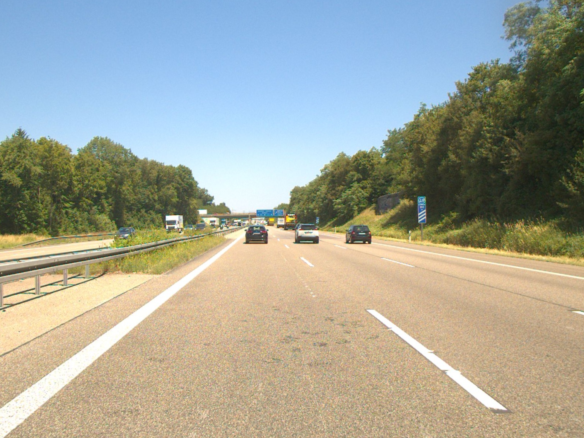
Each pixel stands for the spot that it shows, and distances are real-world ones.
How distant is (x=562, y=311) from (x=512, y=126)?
39.4 m

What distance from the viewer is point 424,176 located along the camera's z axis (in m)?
69.8

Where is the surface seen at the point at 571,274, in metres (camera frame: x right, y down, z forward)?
(8.62, 1.63, 19.52)

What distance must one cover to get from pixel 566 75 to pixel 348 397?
34600 millimetres

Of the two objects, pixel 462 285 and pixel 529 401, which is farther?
pixel 462 285

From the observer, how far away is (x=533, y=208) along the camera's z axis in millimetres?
41690

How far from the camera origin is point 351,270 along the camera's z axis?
846 inches

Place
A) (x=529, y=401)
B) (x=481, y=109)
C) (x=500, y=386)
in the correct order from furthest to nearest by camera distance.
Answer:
1. (x=481, y=109)
2. (x=500, y=386)
3. (x=529, y=401)

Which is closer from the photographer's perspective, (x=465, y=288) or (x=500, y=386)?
(x=500, y=386)

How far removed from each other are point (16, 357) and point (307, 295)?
725 centimetres

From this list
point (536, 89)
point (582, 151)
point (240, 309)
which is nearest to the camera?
point (240, 309)

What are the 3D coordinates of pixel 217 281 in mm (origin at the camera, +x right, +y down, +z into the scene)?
(-1985, 1580, 16470)

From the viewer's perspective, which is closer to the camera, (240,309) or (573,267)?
(240,309)

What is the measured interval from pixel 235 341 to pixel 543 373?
3650mm

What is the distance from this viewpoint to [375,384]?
6.02m

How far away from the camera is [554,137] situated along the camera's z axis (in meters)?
38.3

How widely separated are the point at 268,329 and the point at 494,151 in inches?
1636

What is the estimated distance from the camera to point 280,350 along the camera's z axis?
7535 mm

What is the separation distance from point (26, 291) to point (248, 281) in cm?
552

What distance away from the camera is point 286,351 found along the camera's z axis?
7.52 metres

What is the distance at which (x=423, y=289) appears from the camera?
48.8ft

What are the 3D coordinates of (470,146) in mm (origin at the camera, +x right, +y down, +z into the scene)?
(14953, -5802, 52835)

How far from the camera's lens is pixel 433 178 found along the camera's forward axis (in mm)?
66468
